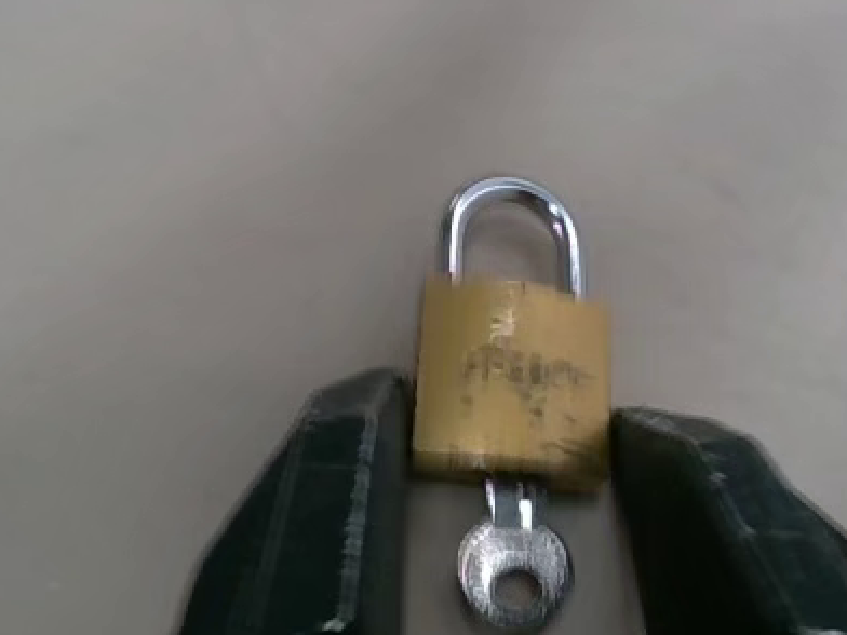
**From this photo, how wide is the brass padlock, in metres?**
Approximately 0.023 metres.

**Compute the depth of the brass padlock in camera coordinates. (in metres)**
Approximately 0.100 metres.

